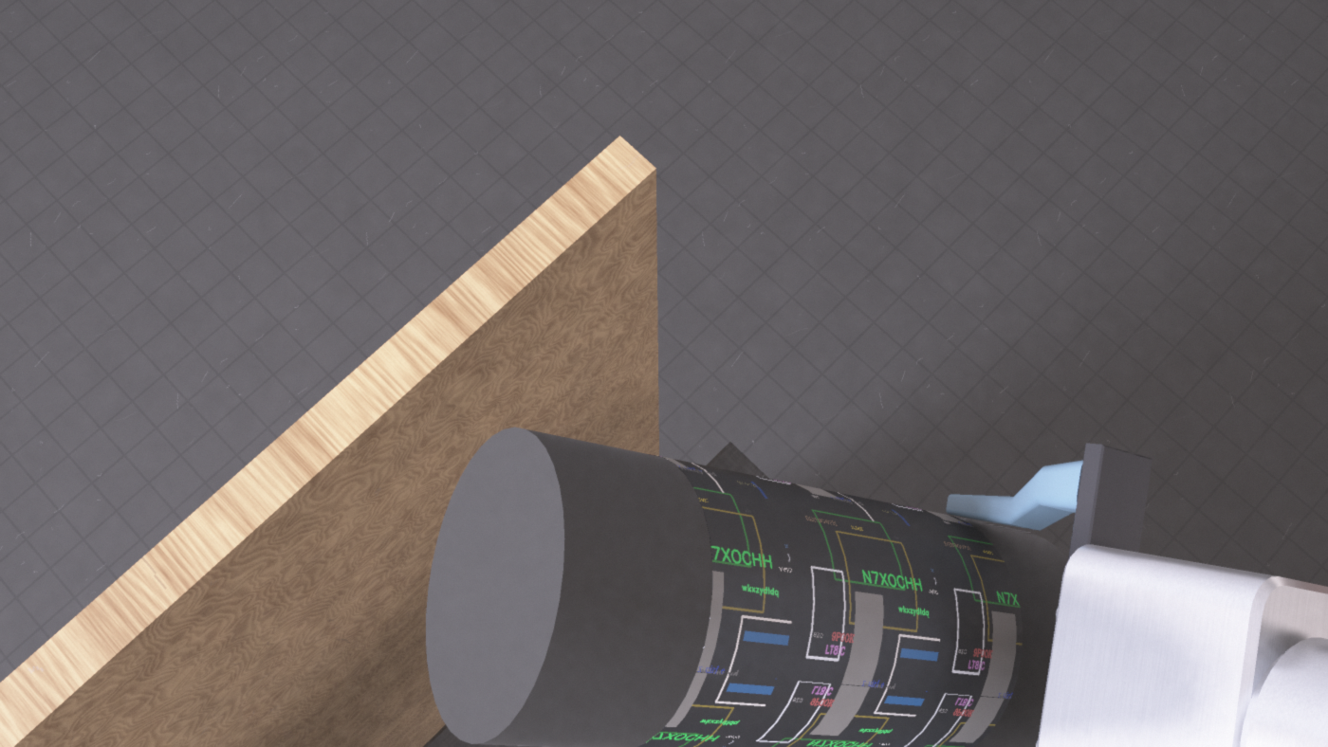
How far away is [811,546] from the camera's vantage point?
0.935 feet

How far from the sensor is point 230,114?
175.1cm

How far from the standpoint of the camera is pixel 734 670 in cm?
26.5

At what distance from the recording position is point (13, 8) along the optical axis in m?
1.81

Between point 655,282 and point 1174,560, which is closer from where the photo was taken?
point 1174,560

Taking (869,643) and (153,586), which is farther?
(153,586)

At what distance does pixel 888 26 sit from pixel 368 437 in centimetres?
158.4

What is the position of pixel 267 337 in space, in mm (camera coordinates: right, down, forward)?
(-584, -52, 1641)

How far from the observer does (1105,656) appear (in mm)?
272

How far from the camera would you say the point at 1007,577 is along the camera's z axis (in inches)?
12.77

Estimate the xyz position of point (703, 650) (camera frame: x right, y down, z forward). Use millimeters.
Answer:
(9, 65, 260)

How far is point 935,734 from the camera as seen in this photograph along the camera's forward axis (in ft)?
1.02

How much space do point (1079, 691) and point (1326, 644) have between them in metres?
0.06

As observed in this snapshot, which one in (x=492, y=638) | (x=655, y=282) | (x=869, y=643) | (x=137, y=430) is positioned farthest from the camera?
(x=137, y=430)

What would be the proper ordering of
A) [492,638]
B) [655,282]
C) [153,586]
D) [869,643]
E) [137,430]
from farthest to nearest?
[137,430], [655,282], [153,586], [869,643], [492,638]

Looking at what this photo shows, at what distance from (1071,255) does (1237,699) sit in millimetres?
1540

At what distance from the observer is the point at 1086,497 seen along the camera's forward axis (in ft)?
0.98

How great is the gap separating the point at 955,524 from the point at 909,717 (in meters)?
0.06

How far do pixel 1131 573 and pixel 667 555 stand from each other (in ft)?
0.38

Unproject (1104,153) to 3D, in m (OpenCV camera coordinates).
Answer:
(0.687, -0.344, 1.733)

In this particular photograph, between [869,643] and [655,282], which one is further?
[655,282]

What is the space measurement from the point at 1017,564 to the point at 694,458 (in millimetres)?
1259

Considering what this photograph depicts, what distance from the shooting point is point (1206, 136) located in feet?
5.72
